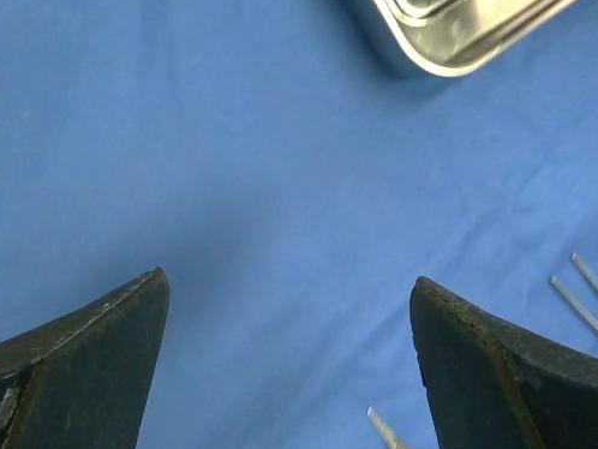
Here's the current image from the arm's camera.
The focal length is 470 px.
Q1. Give the depth of the surface at column 105, row 89 relative to the camera.
A: 6 cm B: 23 cm C: 11 cm
A1. B

Q2. Quick check: how far is the surface at column 16, row 131 from the surface at column 33, row 9?
A: 6 cm B: 9 cm
A2. A

Q3. Find the real distance, not the image one, between the surface at column 54, row 187 and the surface at column 67, row 271.
A: 6 cm B: 3 cm C: 4 cm
A3. C

Q4. How far from the surface at column 513, row 138 is the surface at column 105, row 89?
A: 22 cm B: 38 cm
A4. A

Q5. Is the surface at column 67, row 271 nearer than 50 cm to the camera or not?
A: No B: Yes
A5. B

